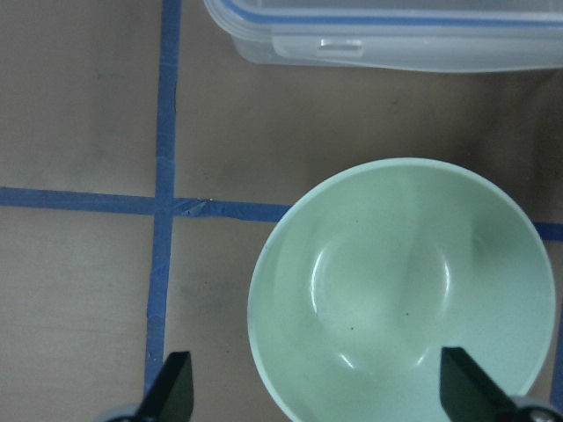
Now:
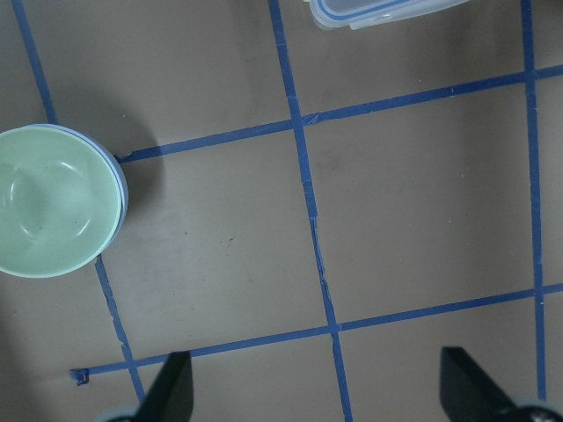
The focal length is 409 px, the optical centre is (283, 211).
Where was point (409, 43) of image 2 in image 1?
[390, 125]
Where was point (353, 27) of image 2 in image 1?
[280, 49]
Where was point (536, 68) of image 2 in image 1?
out of view
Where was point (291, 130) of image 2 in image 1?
[150, 217]
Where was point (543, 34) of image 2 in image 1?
out of view
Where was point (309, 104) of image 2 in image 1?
[193, 180]
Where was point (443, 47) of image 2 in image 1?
[446, 149]
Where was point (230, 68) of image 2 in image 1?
[67, 79]
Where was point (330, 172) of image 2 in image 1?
[202, 311]
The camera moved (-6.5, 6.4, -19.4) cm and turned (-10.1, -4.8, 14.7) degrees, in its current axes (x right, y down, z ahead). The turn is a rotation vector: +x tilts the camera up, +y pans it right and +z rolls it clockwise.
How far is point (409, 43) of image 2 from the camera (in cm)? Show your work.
Match in image 1: (390, 125)
Lens distortion: small
Corrected for the turn = (390, 125) rotated by (10.1, 4.8, -14.7) degrees = (398, 12)
Shift in y = 12 − 43 = -31 px
Pixels from centre = 12 − 211 = -199 px
Depth = (focal length × move down − pixels from centre × move ahead) ÷ shift = (409 × 6.4 − (-199) × (-19.4)) ÷ (-31) = (2617.6 − 3860.6) ÷ (-31) = -1243 ÷ (-31) = 40.1 cm
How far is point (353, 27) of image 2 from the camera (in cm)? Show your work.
Match in image 1: (280, 49)
Lens distortion: small
Corrected for the turn = (280, 49) rotated by (10.1, 4.8, -14.7) degrees = (261, -38)
Shift in x = 261 − 353 = -92 px
Pixels from centre = 261 − 283 = -22 px
Depth = (focal length × move right − pixels from centre × move ahead) ÷ shift = (409 × (-6.5) − (-22) × (-19.4)) ÷ (-92) = (-2658.5 − 426.8) ÷ (-92) = -3085.3 ÷ (-92) = 33.5 cm
